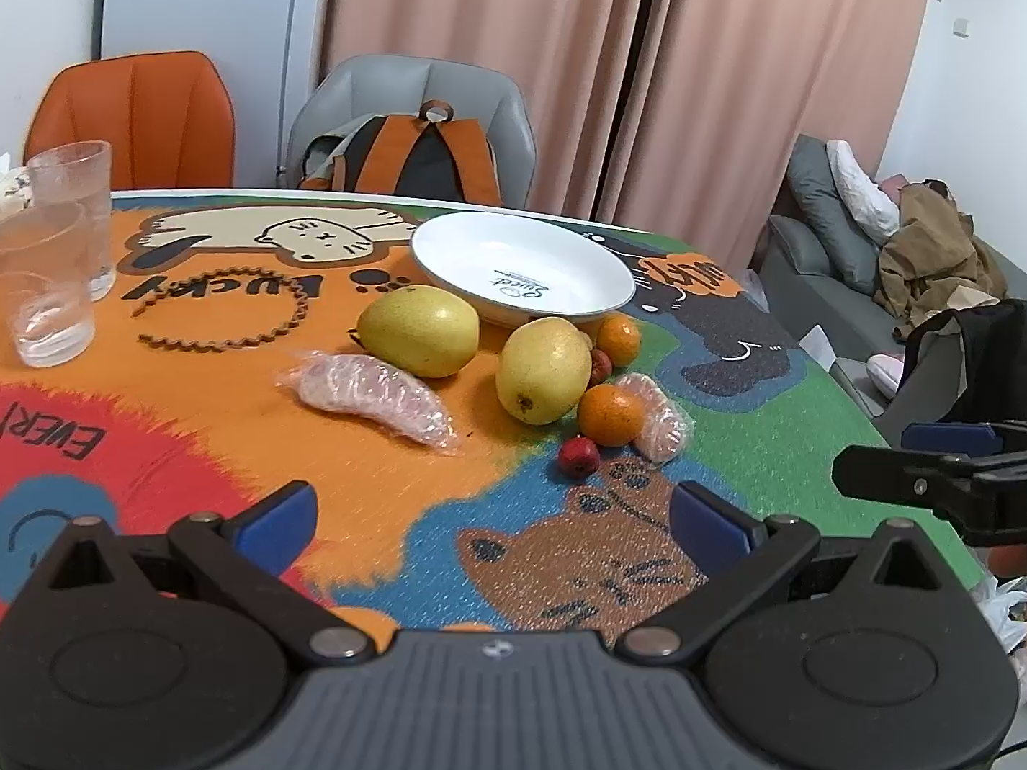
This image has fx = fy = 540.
Question: vertically in the picture, does the small red fruit at (579, 457) go down or up to reach the white plate at (519, 269)?
Answer: up

Question: Is the large yellow fruit at (543, 373) more than 2 centimetres wide? (Y/N)
Answer: Y

Question: Against the backpack at (423, 155), is the large yellow fruit at (543, 373) farther from or nearer to the camera? Reply farther or closer.
Answer: closer

Question: Relative to the small red fruit at (579, 457), how far left/right, up/down and forward/back is the large yellow fruit at (543, 373), using the camera's directions? Measure in cm. Use signs: + is right and up and forward.
Answer: -2.0, +4.9, +1.3

Question: i need to know: does the large yellow fruit at (543, 373) go farther from the camera or closer to the camera when it's moved to the white plate at (519, 269)?
Answer: farther

Question: Which horizontal direction in the frame leads the backpack at (423, 155) to the small red fruit at (579, 457)?
Answer: right

